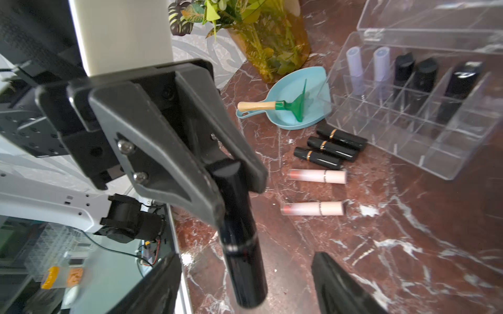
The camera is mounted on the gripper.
To get the organizer at (x=451, y=32) out of the picture by the longest sideways route, do I slide it left or right?
Answer:
Left.
To slide the organizer at (x=451, y=32) away from the centre of the photo, which side of it should I push, left or right?
Answer:
Left.
